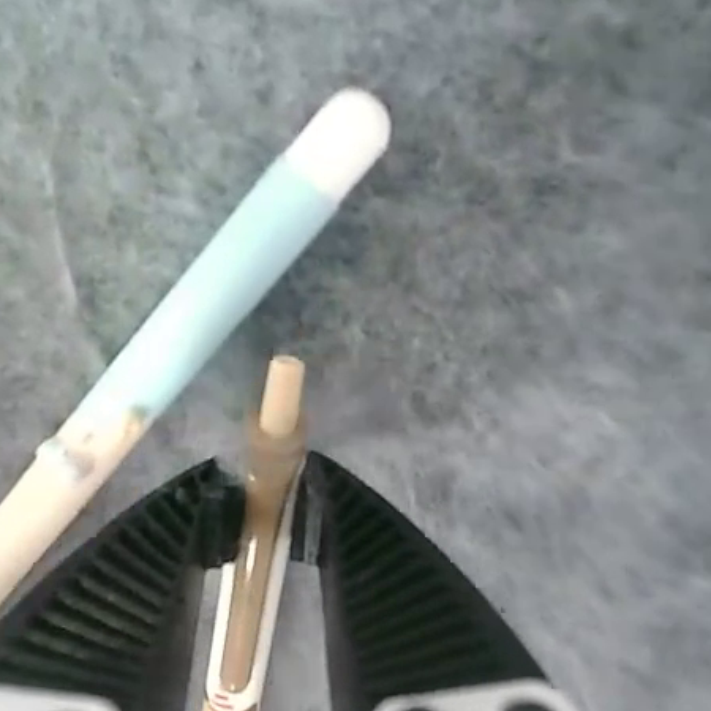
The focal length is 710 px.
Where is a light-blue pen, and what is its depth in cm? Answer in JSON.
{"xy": [296, 195], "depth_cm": 11.2}
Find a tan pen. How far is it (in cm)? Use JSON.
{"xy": [255, 577], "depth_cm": 12.5}
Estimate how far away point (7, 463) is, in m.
0.14
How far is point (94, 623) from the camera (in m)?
0.09
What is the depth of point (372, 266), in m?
0.12
